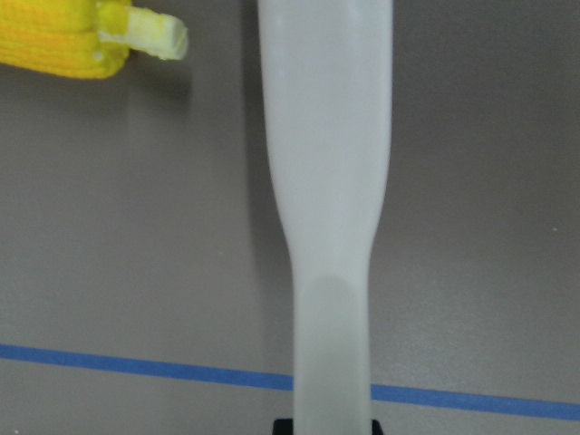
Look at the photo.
the spot at pixel (168, 202)-the spot at pixel (328, 266) closer to camera: the spot at pixel (328, 266)
the spot at pixel (135, 387)-the spot at pixel (507, 339) closer to camera: the spot at pixel (507, 339)
d(the spot at pixel (135, 387), the spot at pixel (171, 233)): 10 centimeters
